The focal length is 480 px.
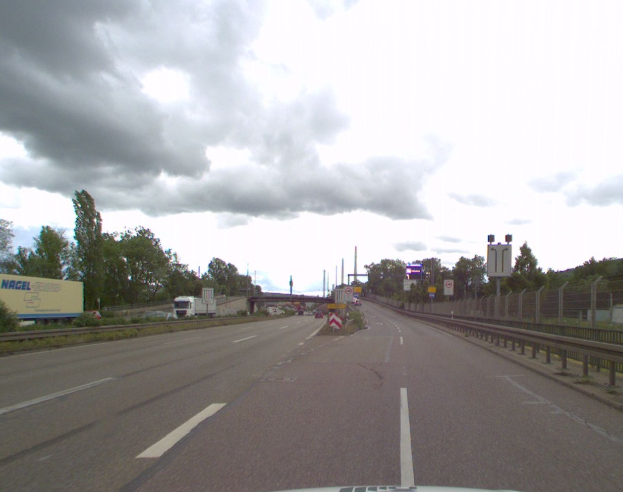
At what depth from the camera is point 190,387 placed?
32.0 feet

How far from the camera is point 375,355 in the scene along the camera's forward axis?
15.7 meters

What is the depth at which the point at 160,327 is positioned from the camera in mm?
34571

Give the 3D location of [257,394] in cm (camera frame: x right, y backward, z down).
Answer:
(-92, -853, 262)

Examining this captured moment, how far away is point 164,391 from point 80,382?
104 inches

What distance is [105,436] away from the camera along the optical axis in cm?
596

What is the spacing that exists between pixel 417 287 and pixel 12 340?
60061 millimetres

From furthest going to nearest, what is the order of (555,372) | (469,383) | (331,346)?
(331,346) > (555,372) > (469,383)

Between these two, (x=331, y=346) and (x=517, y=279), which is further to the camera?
(x=517, y=279)

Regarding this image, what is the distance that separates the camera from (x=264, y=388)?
30.3 feet

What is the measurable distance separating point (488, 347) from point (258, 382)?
1110 cm

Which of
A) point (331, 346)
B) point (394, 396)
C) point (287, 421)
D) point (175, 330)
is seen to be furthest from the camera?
point (175, 330)

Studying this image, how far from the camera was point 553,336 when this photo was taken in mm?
11274

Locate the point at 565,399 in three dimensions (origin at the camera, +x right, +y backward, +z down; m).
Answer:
(4.30, -7.38, 2.51)

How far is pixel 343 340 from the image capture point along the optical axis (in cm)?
2397

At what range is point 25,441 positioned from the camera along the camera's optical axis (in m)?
5.84

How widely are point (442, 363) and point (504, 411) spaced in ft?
21.1

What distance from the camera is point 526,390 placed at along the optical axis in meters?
8.19

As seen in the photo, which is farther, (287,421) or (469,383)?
(469,383)

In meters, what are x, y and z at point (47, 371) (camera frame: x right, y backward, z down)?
(-6.97, -13.64, 3.38)

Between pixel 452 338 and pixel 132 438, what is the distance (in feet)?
72.1

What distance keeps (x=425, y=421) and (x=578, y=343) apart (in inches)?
224
